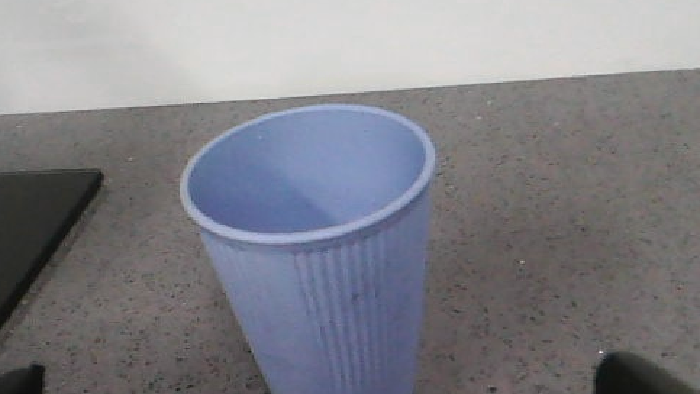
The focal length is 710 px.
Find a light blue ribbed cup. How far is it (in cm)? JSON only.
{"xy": [309, 197], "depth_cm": 27.1}
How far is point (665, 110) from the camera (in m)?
0.431
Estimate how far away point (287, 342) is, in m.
0.227
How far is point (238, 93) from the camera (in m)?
0.526
